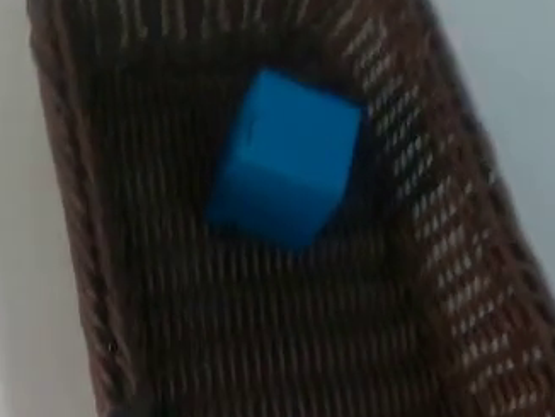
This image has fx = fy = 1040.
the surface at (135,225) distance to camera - 0.472 m
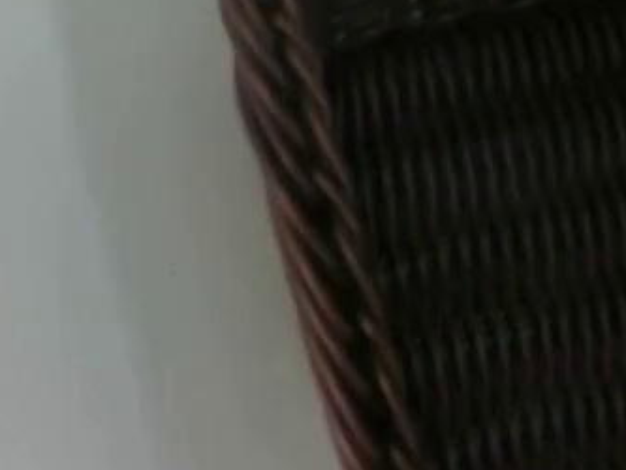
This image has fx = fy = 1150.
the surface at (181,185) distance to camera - 0.282 m
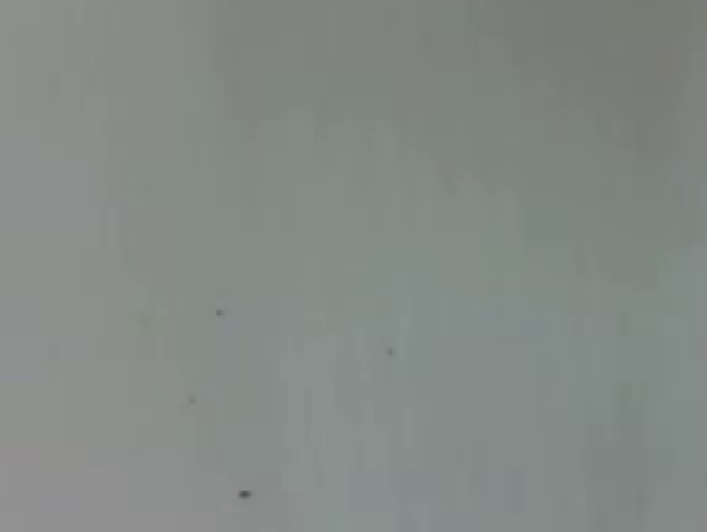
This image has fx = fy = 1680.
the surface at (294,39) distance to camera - 0.219 m
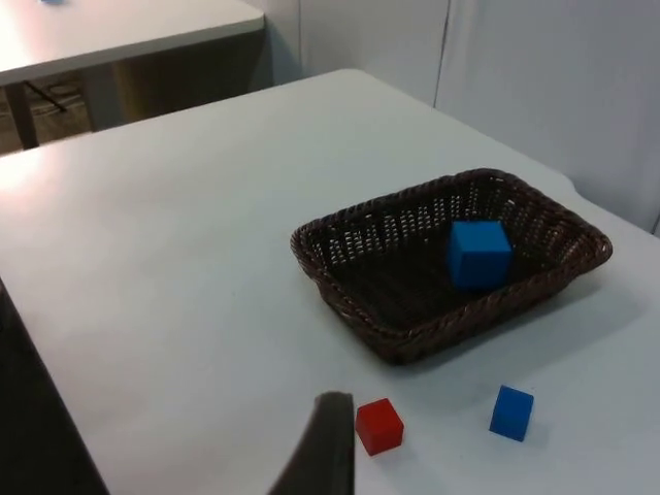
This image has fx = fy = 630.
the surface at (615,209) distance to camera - 0.836 m
